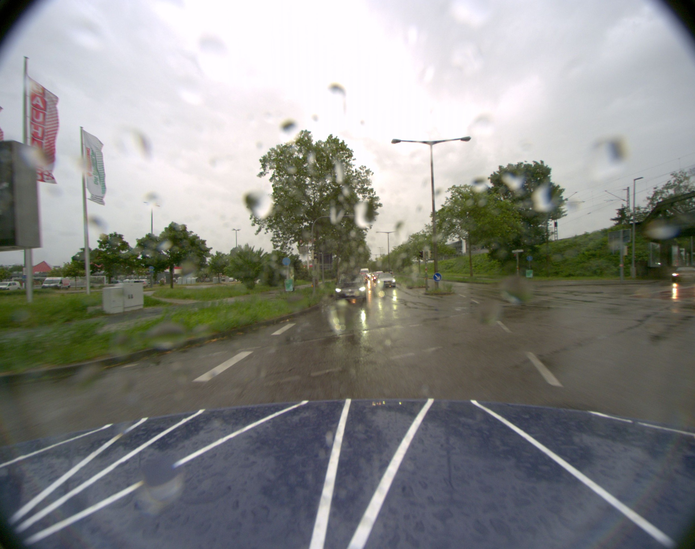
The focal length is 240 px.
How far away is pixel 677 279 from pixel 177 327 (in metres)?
36.7

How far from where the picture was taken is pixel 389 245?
53155 mm

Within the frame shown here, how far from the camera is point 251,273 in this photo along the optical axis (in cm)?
2469

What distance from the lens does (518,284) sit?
2438 centimetres

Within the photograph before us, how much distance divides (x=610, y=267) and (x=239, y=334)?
125ft

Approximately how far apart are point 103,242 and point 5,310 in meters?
29.8

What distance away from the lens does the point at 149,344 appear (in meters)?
5.55

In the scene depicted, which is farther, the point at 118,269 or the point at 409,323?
the point at 118,269

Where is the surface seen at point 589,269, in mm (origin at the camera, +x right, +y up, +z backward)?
(27486, 872, -27924)

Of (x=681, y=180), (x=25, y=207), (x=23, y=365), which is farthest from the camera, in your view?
(x=681, y=180)

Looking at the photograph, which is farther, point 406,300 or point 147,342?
point 406,300

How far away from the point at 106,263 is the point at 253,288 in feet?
70.3

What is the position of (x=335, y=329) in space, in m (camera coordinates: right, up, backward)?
(-0.41, -1.59, -7.52)

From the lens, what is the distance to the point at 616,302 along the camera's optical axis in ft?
36.6

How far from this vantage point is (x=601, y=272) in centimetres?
2685

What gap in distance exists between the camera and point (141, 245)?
76.2ft

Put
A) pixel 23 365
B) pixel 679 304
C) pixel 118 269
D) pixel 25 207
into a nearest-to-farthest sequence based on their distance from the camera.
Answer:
pixel 23 365 < pixel 25 207 < pixel 679 304 < pixel 118 269

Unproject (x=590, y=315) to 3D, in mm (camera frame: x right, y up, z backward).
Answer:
(8243, -1309, -8314)

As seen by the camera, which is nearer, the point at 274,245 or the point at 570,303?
the point at 570,303

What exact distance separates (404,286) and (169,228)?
24.0 meters

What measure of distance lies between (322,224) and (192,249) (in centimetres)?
1438

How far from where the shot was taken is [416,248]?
6490 centimetres

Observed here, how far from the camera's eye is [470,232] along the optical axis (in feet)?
105
